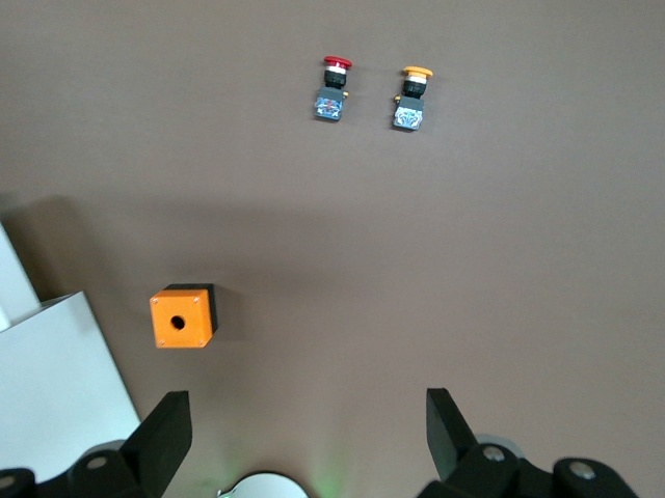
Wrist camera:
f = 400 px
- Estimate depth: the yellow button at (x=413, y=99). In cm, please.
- Maybe 52.8 cm.
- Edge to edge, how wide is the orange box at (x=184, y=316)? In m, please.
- Around 0.084 m, I'd say.
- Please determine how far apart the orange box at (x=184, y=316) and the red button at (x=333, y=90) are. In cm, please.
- approx 37.3 cm
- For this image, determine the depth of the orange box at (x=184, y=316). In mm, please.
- 570 mm from the camera.
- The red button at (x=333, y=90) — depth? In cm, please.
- Roughly 52.7 cm from the viewpoint.
